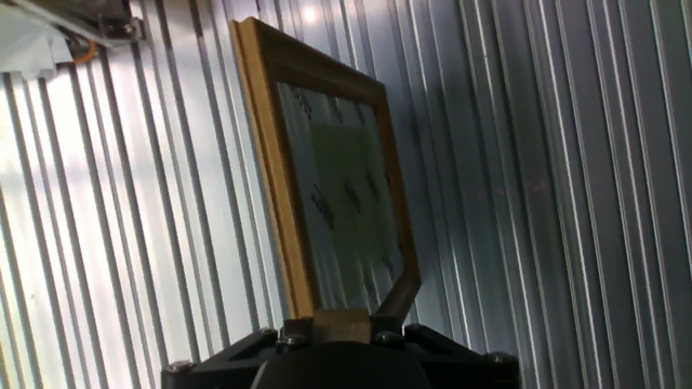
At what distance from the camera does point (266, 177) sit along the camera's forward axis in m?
0.284

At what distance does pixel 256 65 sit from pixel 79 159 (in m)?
0.427

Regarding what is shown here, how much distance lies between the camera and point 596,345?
0.631 metres

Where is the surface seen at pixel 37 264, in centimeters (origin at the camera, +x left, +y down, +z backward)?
(38.5, 9.1, -60.5)

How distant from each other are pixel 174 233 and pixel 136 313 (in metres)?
0.111

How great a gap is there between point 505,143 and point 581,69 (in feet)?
0.426

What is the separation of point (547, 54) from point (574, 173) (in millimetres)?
153

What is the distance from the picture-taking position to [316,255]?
0.322 metres

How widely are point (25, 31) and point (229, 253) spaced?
0.336m

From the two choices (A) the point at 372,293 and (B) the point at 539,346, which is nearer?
(A) the point at 372,293

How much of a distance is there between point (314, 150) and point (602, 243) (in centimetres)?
44.9

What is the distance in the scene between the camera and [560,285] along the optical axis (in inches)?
24.66

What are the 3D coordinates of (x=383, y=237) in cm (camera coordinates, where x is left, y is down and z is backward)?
(-3.6, 5.0, -52.0)

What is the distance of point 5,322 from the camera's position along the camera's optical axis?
606mm

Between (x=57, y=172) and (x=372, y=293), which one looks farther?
(x=57, y=172)

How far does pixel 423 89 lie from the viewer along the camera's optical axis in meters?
0.612

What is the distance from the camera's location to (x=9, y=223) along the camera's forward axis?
1.975 ft

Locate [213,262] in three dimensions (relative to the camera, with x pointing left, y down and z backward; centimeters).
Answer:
(17.0, 9.0, -61.1)

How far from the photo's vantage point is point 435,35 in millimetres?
609

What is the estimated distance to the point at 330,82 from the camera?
410 millimetres
